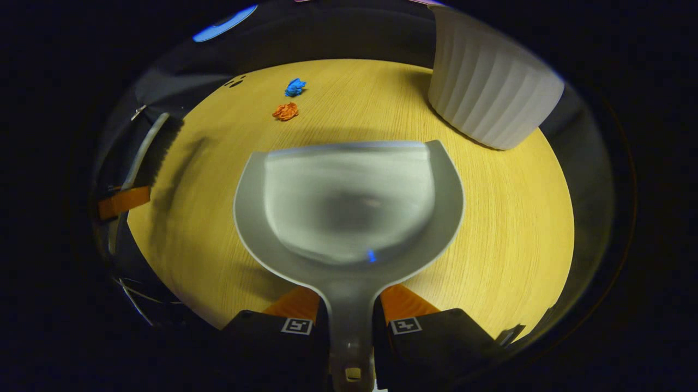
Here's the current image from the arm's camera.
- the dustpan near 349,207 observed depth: 0.155 m
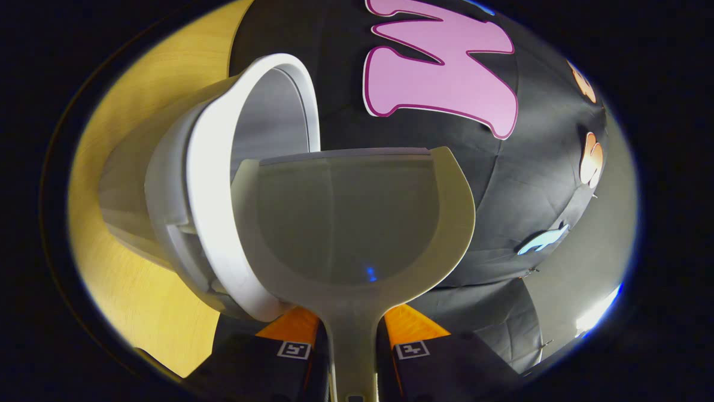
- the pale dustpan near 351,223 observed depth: 0.154 m
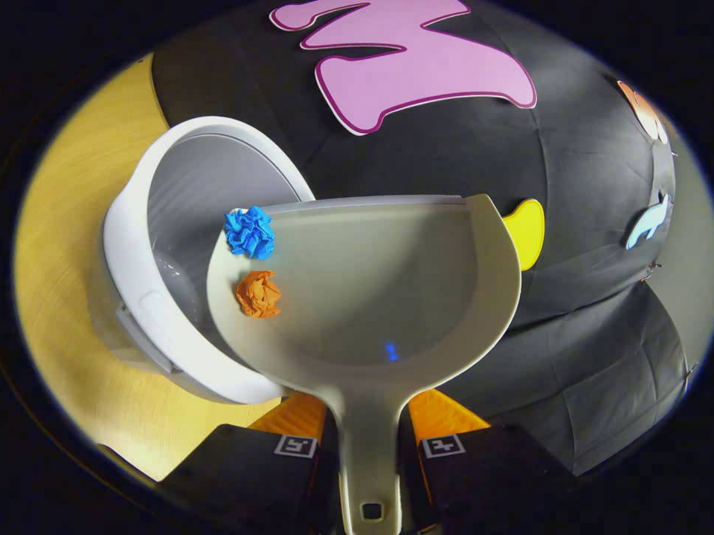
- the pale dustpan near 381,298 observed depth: 0.147 m
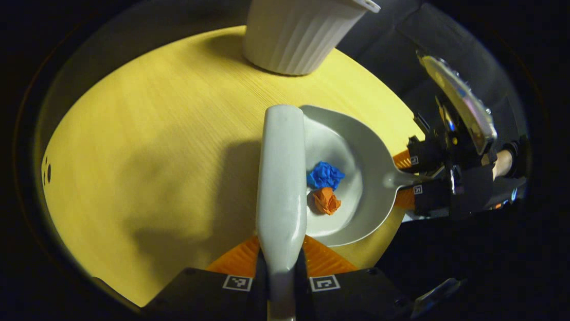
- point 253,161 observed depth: 0.214 m
